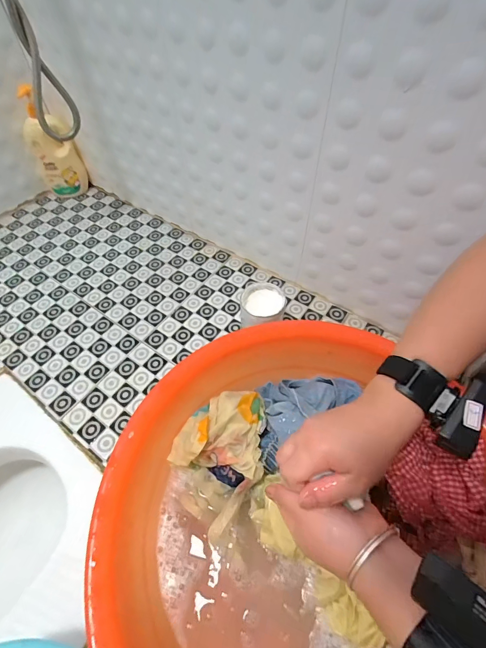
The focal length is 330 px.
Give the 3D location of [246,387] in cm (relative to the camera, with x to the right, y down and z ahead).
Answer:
(0.5, 10.0, 54.4)

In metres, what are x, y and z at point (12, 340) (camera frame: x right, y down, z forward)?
(-0.451, 0.029, 0.648)

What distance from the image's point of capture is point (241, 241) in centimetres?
71.0

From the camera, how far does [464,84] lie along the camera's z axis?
1.065 ft

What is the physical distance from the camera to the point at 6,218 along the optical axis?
83.6 centimetres

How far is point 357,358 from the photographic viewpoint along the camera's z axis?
0.501 metres

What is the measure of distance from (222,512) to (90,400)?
11.40 inches

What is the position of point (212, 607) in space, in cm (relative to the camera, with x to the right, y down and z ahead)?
(-3.5, 32.1, 39.9)

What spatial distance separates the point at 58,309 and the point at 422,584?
2.328ft

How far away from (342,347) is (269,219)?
0.285 metres

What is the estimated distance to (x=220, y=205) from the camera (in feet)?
2.208

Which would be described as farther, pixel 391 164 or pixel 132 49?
pixel 132 49

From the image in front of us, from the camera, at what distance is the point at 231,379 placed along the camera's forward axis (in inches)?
20.07

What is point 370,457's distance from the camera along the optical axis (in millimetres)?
298

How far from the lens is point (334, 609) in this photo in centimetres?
38.8

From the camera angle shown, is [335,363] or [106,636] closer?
[106,636]

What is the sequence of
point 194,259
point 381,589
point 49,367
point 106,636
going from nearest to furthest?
point 381,589 → point 106,636 → point 49,367 → point 194,259

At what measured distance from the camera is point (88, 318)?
0.673m

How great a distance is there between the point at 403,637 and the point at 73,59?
0.944 metres

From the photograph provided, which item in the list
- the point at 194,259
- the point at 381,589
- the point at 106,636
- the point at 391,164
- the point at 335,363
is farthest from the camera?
the point at 194,259

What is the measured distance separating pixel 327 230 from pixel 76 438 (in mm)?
538

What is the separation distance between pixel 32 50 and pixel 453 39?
0.620m

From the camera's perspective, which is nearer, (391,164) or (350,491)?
(350,491)
